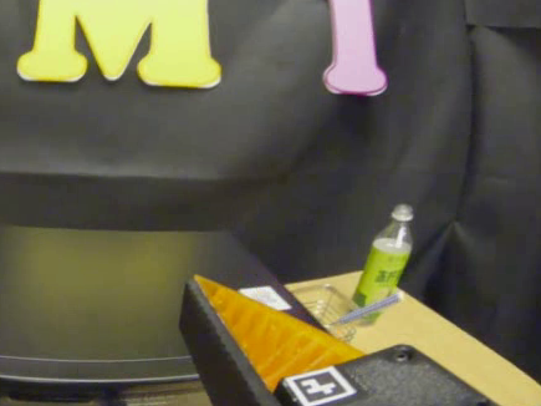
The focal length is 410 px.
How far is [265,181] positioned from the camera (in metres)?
0.712

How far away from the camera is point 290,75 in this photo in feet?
2.239

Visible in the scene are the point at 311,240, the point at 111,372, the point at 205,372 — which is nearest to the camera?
the point at 205,372

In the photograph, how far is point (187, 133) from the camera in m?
0.609

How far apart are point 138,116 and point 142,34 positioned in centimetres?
15.2

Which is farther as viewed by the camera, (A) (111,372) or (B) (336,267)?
(B) (336,267)

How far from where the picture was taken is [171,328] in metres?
0.246

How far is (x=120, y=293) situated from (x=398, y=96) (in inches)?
30.14

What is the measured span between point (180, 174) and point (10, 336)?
455mm

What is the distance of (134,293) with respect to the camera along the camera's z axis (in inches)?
10.97

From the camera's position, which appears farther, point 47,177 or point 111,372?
point 47,177

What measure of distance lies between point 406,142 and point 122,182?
62.3 cm

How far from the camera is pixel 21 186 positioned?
51.1 centimetres

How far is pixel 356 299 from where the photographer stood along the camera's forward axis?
570mm

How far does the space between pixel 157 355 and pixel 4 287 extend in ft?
0.423

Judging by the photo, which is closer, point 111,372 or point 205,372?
point 205,372

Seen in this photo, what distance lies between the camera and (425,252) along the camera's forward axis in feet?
3.372

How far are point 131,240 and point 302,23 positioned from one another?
554 mm

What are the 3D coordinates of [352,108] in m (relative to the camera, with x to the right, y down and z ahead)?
(0.170, -0.195, 0.776)

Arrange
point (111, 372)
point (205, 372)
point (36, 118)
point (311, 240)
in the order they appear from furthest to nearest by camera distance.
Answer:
point (311, 240)
point (36, 118)
point (111, 372)
point (205, 372)

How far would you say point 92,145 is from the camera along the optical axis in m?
0.543

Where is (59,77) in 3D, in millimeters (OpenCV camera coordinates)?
(-298, -209, 505)

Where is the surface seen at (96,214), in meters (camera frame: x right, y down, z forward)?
(-0.260, 0.024, 0.577)
